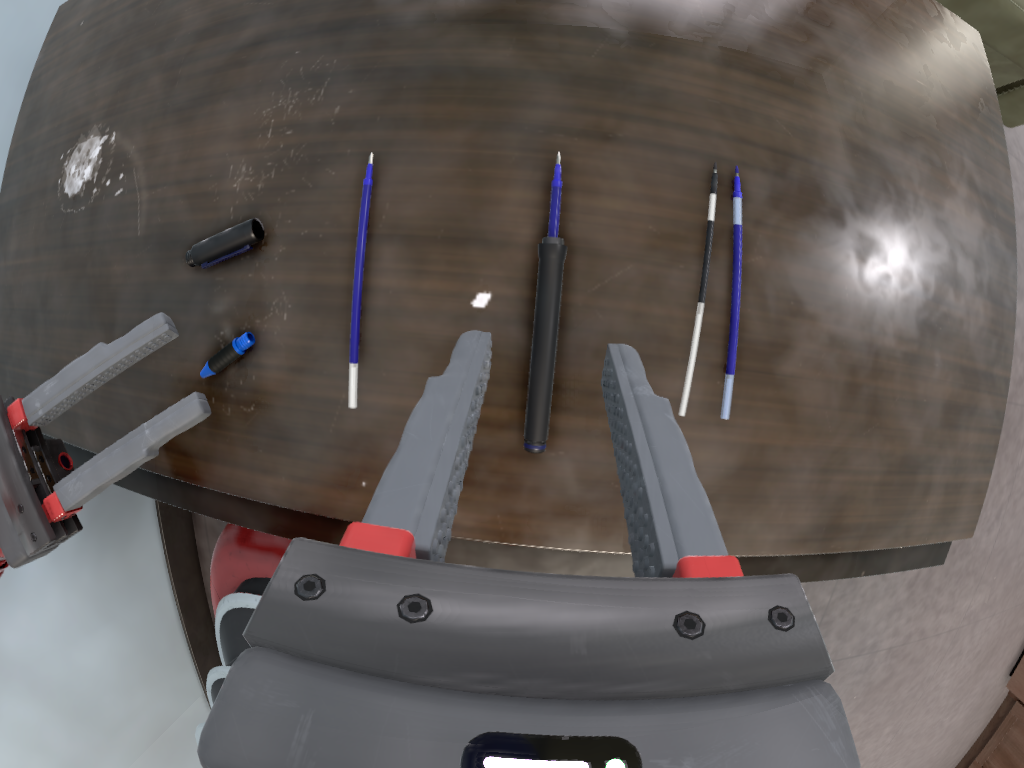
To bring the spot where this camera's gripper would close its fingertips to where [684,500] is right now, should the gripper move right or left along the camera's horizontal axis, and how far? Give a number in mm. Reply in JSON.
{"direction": "right", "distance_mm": 23}

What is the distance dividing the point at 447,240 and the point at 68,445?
372mm

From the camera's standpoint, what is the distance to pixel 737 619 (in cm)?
5.3

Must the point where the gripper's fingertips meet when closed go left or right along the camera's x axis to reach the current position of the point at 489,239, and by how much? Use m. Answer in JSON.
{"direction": "left", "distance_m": 0.024}

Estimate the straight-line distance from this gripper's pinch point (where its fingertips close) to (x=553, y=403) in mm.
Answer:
52

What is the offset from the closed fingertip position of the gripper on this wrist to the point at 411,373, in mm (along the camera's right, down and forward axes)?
(-61, 4, 49)

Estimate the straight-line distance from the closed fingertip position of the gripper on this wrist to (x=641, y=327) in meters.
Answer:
0.07

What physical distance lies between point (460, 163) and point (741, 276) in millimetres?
148

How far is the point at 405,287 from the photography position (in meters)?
0.21

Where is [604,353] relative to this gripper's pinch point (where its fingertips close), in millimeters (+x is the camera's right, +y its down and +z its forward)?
(30, -5, 44)

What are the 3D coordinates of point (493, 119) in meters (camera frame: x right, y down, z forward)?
(-0.009, -0.129, 0.198)

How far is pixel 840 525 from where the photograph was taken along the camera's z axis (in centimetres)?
21.7

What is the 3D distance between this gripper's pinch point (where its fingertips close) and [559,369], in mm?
47

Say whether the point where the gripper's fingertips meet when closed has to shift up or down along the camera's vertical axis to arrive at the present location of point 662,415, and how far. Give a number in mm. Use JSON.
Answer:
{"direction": "down", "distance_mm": 18}

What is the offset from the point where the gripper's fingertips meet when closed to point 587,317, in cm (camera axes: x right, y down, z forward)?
(2.2, -2.1, 4.2)

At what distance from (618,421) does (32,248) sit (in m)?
0.46

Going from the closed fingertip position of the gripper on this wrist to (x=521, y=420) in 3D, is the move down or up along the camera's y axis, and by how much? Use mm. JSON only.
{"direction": "down", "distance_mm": 27}

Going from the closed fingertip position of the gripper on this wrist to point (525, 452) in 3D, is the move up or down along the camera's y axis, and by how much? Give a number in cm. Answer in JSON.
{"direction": "down", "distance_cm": 4.2}

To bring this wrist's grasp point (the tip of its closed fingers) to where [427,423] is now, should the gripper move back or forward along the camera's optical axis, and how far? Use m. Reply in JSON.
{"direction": "back", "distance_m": 0.058}

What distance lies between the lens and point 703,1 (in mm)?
181
